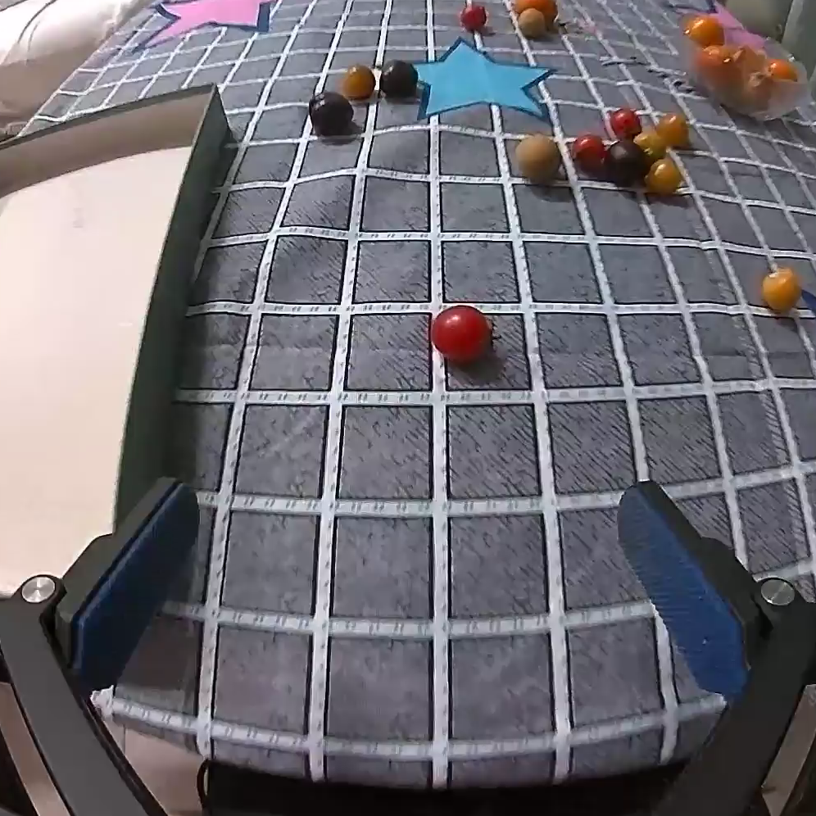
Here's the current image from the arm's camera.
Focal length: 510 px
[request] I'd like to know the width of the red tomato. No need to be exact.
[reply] ~2 centimetres
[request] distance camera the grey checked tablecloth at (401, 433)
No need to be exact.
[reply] ~19 centimetres
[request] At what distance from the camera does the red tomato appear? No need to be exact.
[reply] ~19 centimetres
